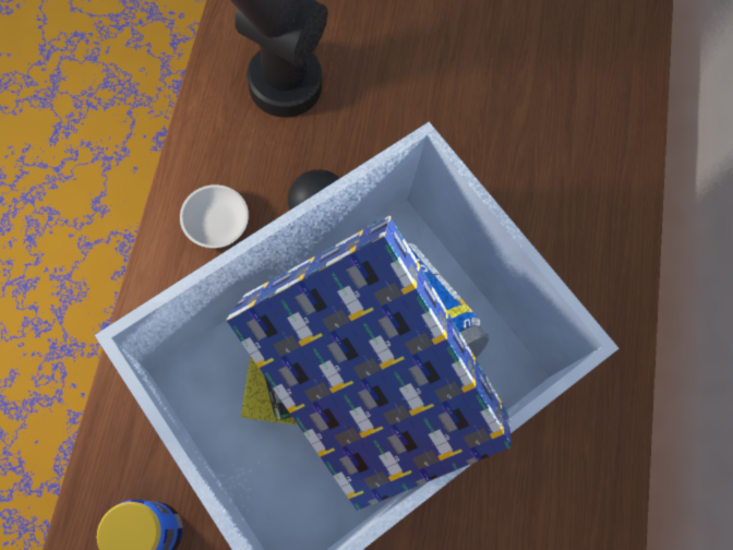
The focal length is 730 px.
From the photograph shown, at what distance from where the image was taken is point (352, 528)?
0.80 metres

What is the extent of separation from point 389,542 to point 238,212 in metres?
0.43

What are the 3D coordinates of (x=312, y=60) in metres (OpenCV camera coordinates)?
(-0.070, -0.278, 0.949)

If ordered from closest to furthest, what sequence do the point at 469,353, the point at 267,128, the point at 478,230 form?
the point at 469,353 < the point at 478,230 < the point at 267,128

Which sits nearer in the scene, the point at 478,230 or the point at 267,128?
the point at 478,230

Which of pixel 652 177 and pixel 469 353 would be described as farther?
pixel 652 177

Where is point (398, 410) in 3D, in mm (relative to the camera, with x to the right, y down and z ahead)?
(28, 118, 641)

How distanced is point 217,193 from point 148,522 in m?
0.40

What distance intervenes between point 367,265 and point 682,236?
1.938ft

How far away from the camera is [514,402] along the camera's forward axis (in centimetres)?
86.1

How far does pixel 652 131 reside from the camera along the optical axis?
99.4 cm

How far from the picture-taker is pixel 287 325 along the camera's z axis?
0.62 metres

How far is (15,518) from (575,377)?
111.5cm

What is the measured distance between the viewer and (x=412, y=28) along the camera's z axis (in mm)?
1017

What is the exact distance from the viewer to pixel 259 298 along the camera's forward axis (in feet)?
2.07

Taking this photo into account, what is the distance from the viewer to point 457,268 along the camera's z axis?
2.978ft

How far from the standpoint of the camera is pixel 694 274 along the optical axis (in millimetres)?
946

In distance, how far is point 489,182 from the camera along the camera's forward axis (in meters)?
0.95

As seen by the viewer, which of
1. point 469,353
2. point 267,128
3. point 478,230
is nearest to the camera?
point 469,353

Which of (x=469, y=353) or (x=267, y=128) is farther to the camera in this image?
(x=267, y=128)

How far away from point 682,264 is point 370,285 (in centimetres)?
56.7

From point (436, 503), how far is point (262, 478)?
19.7 centimetres

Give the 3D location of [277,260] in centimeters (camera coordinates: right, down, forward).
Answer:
(-9.8, -1.6, 80.3)
